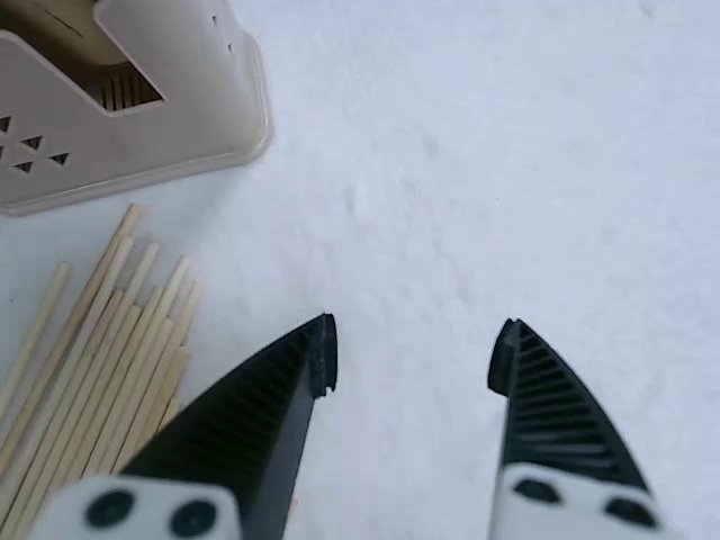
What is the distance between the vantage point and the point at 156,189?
0.795 feet

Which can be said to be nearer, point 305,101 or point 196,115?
point 196,115

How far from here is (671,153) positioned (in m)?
0.218

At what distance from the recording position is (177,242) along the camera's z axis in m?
0.237

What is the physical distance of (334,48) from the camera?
0.247 metres

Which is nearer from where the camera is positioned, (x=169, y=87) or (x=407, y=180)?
(x=169, y=87)

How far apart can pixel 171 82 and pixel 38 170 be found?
0.262 ft

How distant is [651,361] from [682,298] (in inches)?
1.13

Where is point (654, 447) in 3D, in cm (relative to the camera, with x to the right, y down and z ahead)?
(11.0, 6.8, 19.6)

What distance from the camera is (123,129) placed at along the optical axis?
0.199m

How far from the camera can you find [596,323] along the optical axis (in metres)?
0.208

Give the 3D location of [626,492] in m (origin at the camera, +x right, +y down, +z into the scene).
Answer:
(0.038, 0.033, 0.077)

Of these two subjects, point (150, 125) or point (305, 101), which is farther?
point (305, 101)

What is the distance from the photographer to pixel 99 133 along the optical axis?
198mm

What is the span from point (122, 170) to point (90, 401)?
4.05 inches

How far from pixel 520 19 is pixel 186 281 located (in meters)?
0.198

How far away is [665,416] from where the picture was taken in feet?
0.650

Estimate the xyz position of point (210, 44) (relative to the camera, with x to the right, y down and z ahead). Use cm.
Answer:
(-5.6, -8.0, 18.0)

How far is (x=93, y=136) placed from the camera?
0.199 meters

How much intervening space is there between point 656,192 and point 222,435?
203 mm

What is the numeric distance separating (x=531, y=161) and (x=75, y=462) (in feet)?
0.781
